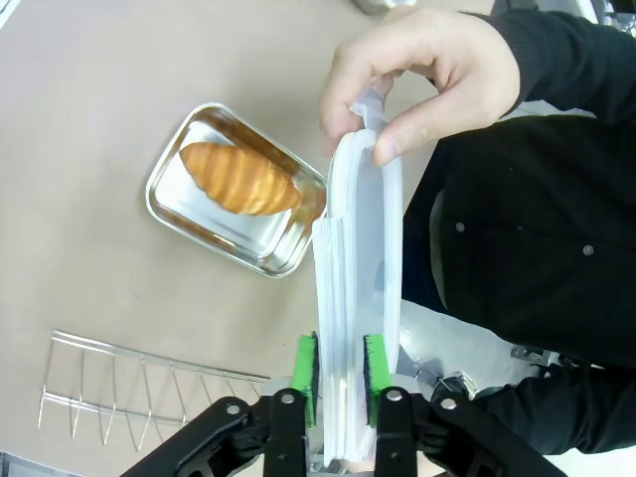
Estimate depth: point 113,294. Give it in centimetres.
It's roughly 35.2 cm from the lens.
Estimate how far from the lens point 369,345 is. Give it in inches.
Somewhere near 5.2 in.
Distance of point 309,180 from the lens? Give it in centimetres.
The camera is 40.7 cm from point 309,180.
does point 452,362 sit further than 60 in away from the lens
yes
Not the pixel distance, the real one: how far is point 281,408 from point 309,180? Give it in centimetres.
Best guess: 33.5 cm.
